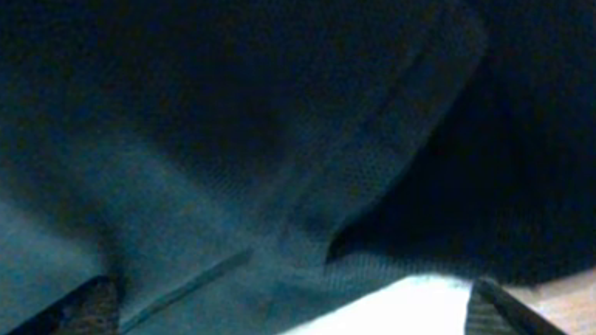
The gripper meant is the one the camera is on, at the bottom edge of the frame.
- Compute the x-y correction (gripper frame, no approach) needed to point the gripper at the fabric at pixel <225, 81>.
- Left: 0.4 inches, up: 1.8 inches.
